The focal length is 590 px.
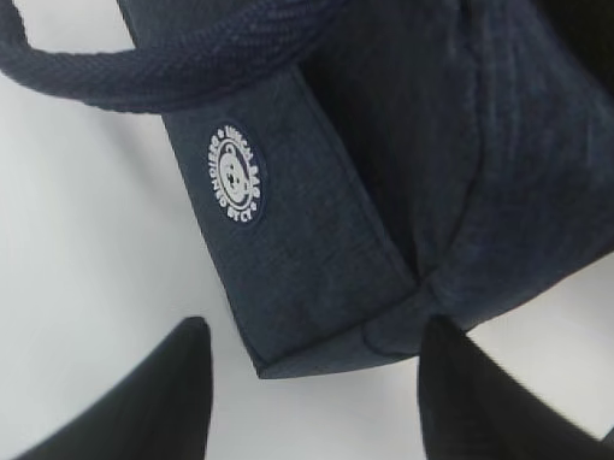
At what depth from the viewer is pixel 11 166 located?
0.273m

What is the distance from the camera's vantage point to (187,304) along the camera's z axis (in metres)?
0.264

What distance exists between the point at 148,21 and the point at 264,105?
89 mm

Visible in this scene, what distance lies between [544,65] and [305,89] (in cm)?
6.7

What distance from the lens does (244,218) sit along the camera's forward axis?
0.681 feet

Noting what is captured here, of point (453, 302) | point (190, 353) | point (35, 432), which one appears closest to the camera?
point (190, 353)

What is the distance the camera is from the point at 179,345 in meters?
0.103

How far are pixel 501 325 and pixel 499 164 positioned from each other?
0.630 ft

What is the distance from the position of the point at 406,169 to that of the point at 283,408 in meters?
0.157

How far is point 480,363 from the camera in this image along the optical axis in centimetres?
9.7

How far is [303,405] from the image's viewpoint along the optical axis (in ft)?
0.852

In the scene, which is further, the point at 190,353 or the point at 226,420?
the point at 226,420

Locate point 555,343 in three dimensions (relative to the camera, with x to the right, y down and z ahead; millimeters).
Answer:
(118, 54, 285)

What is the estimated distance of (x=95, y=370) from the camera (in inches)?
9.88

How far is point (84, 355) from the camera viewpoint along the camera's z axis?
0.827 ft

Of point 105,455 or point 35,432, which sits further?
point 35,432

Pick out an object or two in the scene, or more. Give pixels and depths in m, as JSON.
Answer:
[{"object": "white round logo", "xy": [235, 174], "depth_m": 0.205}]

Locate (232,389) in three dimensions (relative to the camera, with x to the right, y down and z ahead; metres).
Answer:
(-0.032, 0.068, 0.257)
